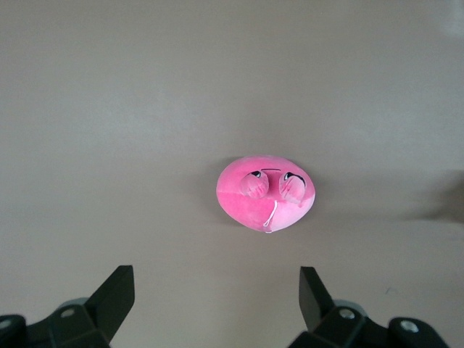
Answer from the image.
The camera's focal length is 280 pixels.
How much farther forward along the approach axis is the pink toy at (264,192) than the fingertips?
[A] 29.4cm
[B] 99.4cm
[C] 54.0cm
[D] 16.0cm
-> A
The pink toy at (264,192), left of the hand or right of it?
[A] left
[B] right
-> B
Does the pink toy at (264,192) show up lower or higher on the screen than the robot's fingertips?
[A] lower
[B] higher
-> B
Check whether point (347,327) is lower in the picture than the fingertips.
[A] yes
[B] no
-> A
